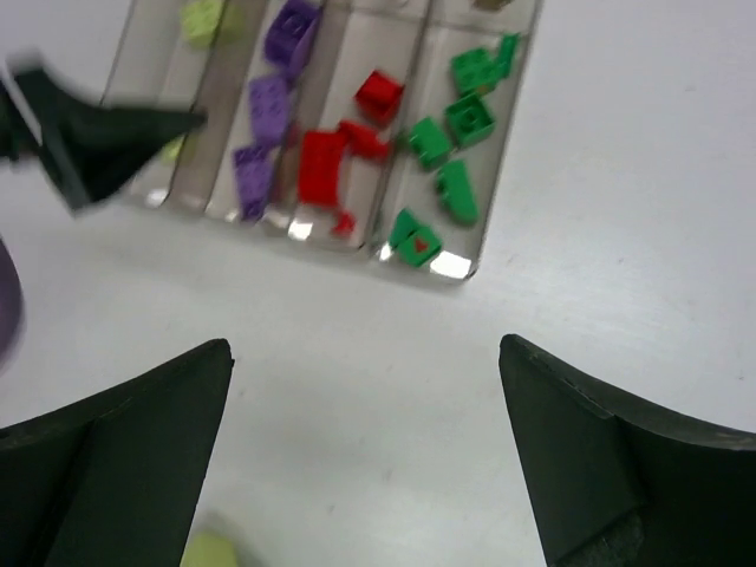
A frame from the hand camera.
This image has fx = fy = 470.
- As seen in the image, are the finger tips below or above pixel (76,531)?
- Above
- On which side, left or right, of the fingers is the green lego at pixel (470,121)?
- Right
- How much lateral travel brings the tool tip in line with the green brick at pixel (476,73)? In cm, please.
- Right: 8.4 centimetres
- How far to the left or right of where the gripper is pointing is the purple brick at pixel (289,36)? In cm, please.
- Left: 6.6 centimetres
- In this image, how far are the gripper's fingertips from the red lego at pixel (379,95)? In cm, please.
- Around 27.9 centimetres
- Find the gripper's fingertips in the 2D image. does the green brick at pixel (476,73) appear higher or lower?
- Higher
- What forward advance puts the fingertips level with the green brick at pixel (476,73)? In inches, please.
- Around 11.5 inches
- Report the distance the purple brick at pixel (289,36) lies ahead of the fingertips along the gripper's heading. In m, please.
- Around 0.313 metres
